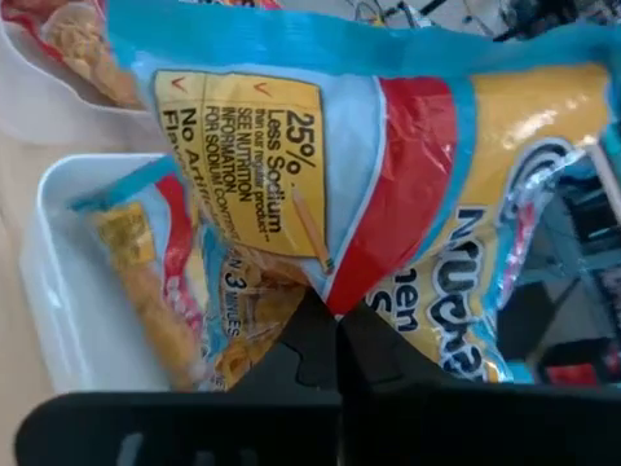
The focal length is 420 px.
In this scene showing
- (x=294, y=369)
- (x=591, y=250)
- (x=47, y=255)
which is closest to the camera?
(x=294, y=369)

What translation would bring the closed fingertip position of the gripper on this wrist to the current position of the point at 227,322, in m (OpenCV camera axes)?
(-0.025, 0.005, 0.002)

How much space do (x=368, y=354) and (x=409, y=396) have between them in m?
0.02

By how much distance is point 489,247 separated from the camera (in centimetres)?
10.8

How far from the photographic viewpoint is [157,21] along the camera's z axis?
0.302ft

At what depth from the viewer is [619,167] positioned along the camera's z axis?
2.36m

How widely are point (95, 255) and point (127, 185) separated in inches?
2.38

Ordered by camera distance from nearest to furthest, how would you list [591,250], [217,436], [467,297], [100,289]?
[217,436] → [467,297] → [100,289] → [591,250]

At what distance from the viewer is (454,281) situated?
0.359 feet

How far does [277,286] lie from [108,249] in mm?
174

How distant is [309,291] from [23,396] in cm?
20.2

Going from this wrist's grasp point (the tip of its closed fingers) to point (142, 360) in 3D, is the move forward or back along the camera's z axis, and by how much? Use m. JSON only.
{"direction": "forward", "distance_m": 0.147}

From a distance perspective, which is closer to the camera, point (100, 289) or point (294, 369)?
point (294, 369)

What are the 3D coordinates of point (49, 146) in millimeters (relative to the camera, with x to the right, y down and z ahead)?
(-173, -57, 265)

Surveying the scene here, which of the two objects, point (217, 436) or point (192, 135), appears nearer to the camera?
point (217, 436)

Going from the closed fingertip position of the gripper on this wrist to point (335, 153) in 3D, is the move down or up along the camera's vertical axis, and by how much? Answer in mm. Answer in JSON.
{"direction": "up", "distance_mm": 36}

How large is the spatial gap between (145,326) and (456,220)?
0.21 m

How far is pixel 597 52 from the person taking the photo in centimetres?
10.5

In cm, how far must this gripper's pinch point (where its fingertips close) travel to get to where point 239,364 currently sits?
2.6

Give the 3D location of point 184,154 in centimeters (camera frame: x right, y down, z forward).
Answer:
(-2.8, -1.7, 9.0)

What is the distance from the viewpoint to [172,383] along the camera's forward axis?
25.8 cm

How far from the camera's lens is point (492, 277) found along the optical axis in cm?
11.2

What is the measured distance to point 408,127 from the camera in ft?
0.30

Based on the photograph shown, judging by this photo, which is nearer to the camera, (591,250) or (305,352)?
(305,352)

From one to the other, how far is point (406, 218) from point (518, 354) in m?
3.05

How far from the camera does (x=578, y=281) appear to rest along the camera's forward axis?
3114 mm

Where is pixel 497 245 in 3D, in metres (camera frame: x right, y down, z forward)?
(0.047, 0.003, 0.109)
